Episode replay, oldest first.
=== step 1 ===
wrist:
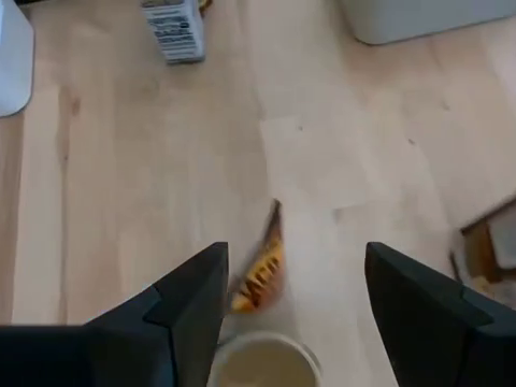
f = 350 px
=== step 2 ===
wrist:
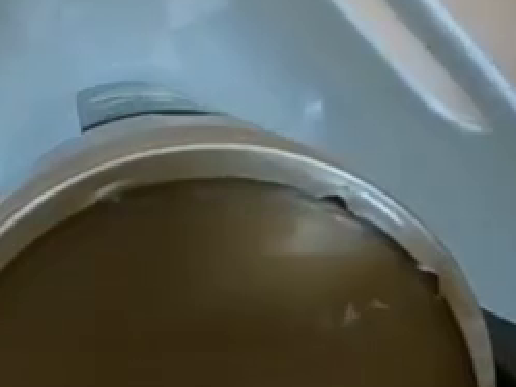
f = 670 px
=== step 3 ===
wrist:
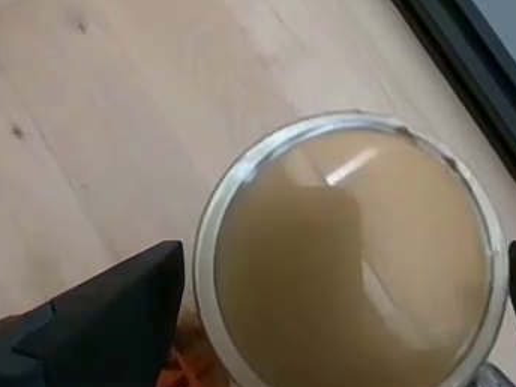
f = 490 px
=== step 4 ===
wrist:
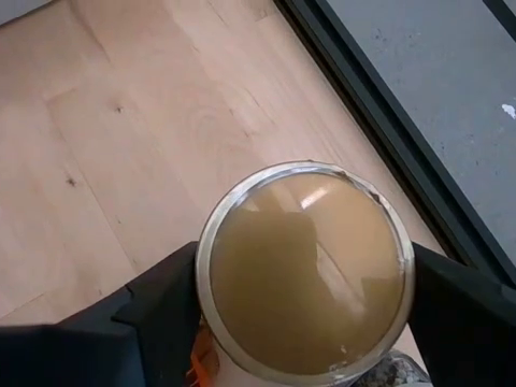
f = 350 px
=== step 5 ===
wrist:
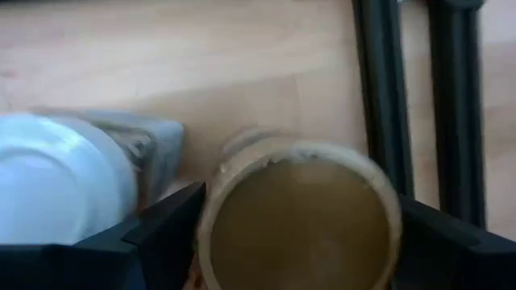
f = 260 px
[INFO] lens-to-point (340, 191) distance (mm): 77
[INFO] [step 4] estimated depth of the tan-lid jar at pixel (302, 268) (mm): 87
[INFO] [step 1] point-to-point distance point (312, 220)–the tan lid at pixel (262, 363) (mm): 147
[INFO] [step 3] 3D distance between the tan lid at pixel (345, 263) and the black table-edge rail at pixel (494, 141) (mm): 143
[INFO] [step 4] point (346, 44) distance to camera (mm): 206
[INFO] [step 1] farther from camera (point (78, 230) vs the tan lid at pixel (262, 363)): point (78, 230)
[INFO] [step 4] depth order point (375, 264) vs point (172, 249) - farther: point (172, 249)
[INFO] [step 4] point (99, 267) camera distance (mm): 193
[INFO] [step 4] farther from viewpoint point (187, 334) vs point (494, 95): point (494, 95)
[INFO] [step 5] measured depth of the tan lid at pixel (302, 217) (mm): 77
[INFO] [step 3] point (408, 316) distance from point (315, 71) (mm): 141
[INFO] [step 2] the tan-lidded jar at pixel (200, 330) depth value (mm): 67
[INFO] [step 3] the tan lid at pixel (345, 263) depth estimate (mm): 86
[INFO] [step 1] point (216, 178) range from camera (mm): 317
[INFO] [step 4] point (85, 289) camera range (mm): 190
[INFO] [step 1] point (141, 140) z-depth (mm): 336
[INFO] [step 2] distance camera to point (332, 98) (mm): 189
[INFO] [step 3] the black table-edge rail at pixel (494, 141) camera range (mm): 197
